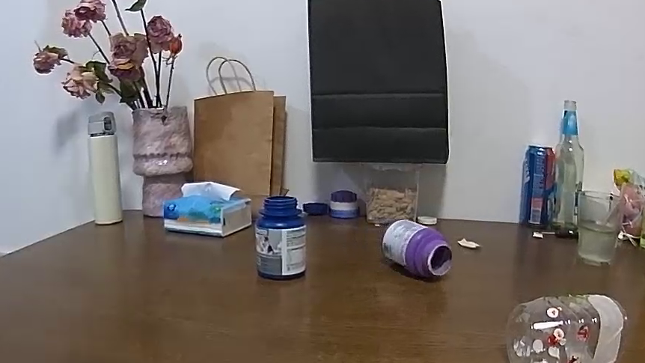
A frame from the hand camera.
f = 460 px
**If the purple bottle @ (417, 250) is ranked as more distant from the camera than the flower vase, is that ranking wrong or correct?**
wrong

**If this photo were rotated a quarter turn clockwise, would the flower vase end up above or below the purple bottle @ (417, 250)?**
above

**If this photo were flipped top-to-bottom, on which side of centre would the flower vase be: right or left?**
left

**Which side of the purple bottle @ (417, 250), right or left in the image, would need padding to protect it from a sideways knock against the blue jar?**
left

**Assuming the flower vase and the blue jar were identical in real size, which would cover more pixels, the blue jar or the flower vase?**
the blue jar

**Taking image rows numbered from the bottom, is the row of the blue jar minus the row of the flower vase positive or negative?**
negative

